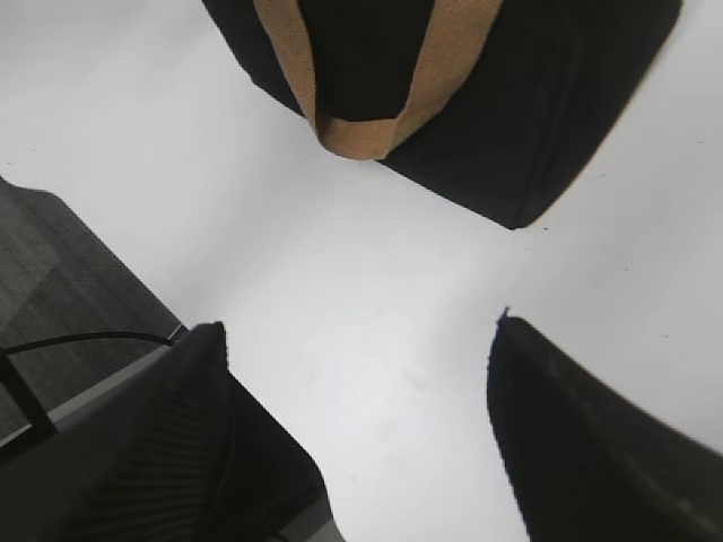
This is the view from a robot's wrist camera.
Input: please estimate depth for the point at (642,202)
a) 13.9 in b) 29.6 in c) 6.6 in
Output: a
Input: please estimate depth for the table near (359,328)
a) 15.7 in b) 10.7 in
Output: a
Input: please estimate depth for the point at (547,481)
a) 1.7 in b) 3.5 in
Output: b
